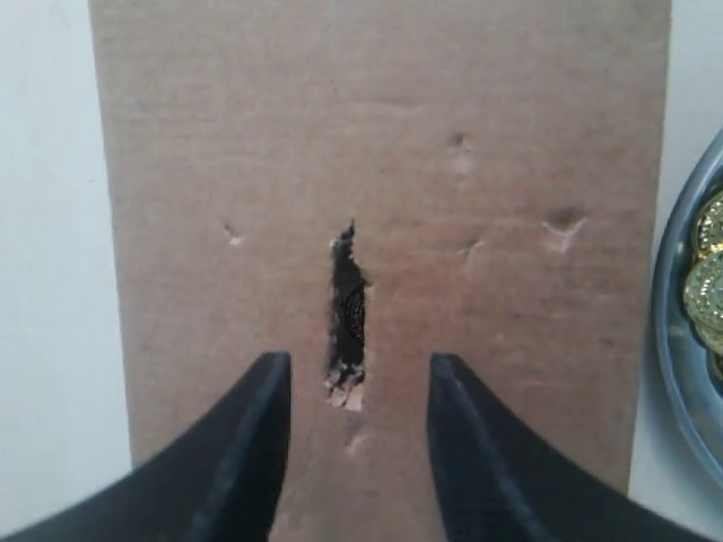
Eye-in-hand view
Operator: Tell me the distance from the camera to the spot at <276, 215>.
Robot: ~139 mm
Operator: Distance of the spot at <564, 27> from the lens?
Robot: ~112 mm
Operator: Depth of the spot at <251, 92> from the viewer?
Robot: ~135 mm
